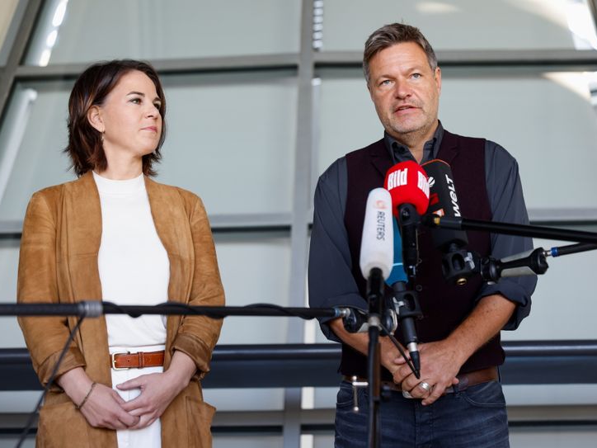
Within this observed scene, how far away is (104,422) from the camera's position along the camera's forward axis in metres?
1.75

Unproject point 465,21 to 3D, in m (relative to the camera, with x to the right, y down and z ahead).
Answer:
(0.89, -1.08, 4.27)

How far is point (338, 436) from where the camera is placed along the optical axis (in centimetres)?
191

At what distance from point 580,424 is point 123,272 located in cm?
199

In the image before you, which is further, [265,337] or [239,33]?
[239,33]

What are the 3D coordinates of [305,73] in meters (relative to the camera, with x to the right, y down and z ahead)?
(0.04, -0.76, 4.05)

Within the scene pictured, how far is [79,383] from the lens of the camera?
1.78 metres

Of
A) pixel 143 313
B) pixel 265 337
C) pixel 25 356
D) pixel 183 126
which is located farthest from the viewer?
pixel 183 126

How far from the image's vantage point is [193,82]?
4136 millimetres

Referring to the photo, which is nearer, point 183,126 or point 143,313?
point 143,313

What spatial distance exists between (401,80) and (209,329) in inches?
31.7

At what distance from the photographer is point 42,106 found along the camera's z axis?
4.10m

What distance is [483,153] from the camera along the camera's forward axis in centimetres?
207

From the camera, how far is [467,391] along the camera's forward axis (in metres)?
1.82

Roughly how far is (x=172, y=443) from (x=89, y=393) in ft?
0.73

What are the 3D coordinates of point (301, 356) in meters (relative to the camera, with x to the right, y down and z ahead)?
(0.01, 0.47, 2.85)

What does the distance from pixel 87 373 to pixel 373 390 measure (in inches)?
31.7

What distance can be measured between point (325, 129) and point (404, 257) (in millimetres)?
2438

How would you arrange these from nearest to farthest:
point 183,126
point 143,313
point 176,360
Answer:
point 143,313, point 176,360, point 183,126

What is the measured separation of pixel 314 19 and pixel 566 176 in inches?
61.5

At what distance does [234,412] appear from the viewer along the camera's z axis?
10.2ft

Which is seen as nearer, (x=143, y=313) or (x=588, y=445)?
(x=143, y=313)

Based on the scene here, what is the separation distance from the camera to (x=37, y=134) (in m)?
4.00
